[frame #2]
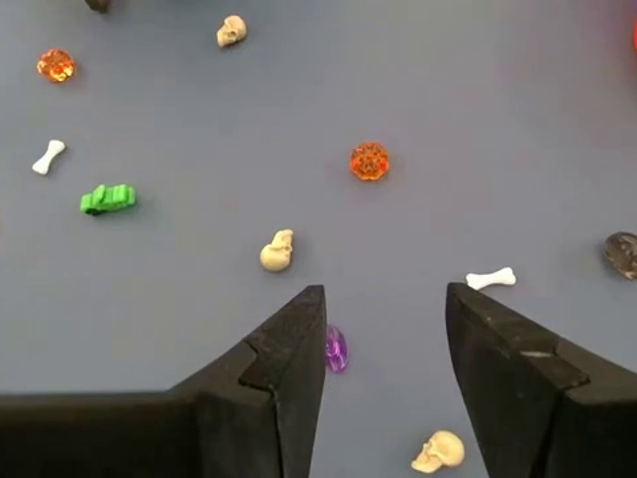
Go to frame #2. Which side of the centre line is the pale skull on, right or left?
right
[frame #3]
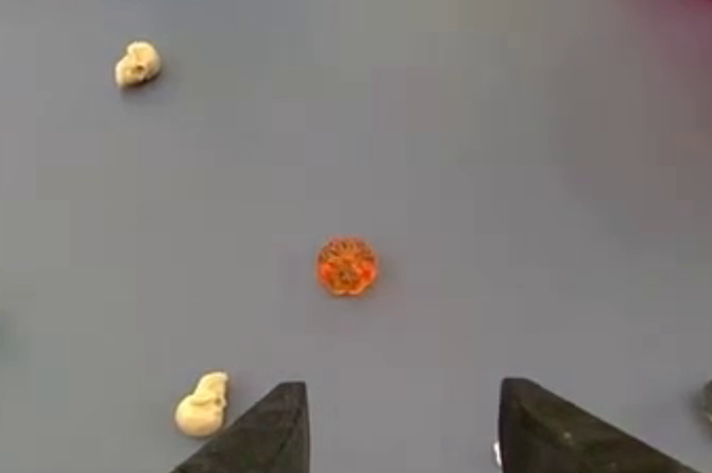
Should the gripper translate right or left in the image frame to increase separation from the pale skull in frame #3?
right
